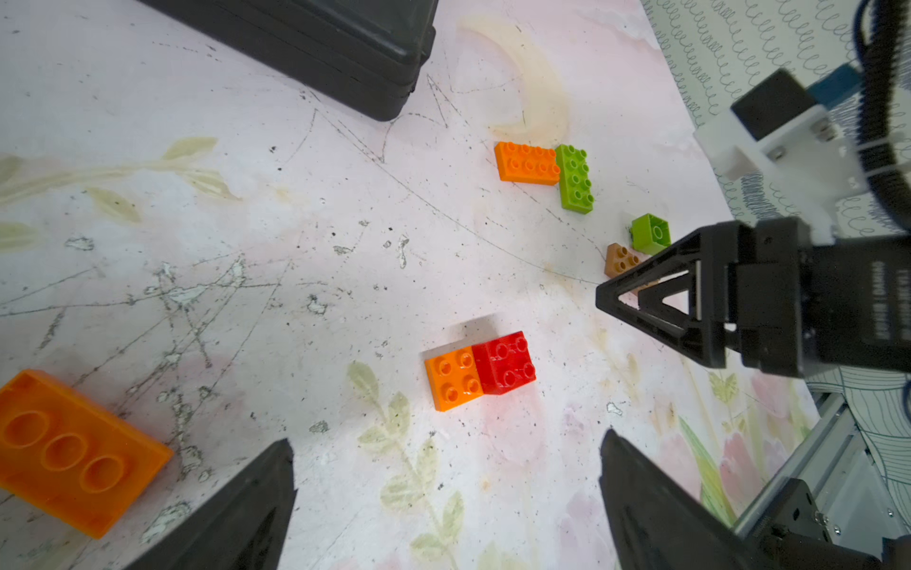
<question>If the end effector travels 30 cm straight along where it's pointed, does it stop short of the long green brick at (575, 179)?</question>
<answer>No</answer>
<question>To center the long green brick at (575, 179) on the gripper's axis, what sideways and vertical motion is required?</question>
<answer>Correction is 12.4 cm to the right and 2.7 cm up.</answer>
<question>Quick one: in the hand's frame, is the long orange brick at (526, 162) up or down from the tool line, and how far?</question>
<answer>Jog 4.4 cm up.</answer>
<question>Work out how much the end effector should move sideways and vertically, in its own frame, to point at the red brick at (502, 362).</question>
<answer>In gripper coordinates, pointing the fingers straight at the red brick at (502, 362) calls for a shift of 3.5 cm to the right and 5.1 cm down.</answer>
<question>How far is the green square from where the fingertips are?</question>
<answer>Around 32.0 cm, I'd say.</answer>
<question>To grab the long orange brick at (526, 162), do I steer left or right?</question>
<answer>Looks like right.</answer>
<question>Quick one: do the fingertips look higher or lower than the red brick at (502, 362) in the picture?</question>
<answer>The fingertips are lower in the picture.</answer>
